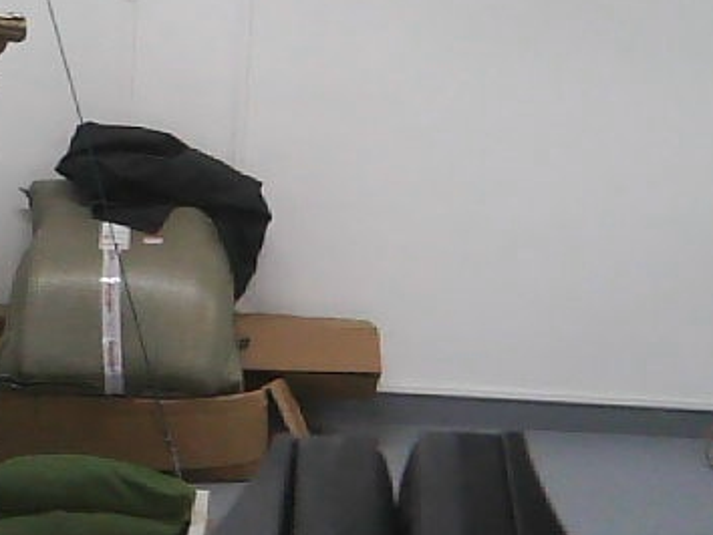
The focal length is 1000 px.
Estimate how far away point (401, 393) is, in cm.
325.5
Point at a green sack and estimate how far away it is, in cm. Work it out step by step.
Pixel: (33, 483)
Opposite edges: (82, 510), (84, 456)
Size in the image = √((84 - 82)² + (510 - 456)²) = 54 px
Actual size ≈ 11.4 cm
Distance from the camera = focal length · actual size / size in the image = 1000 · 11.4 / 54 = 211.1 cm
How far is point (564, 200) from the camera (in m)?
3.232
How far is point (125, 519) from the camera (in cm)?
214.9
